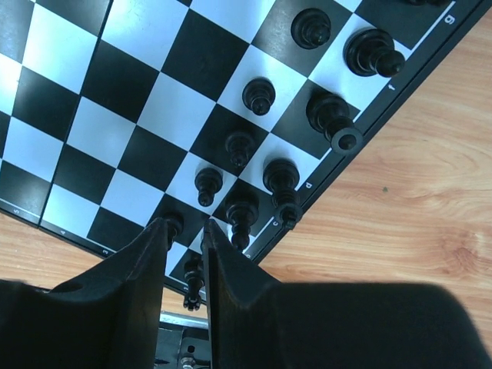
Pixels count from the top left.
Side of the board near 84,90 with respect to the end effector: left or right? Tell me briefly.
left
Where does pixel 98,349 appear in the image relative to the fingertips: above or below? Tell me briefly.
Pixel 98,349 appears below the fingertips in the image.
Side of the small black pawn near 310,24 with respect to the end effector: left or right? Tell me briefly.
right
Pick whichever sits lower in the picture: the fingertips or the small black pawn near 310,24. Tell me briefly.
The fingertips are lower in the picture.
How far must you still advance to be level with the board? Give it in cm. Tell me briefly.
6.5cm along the approach axis.
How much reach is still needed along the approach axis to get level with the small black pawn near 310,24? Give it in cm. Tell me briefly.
5.6cm.
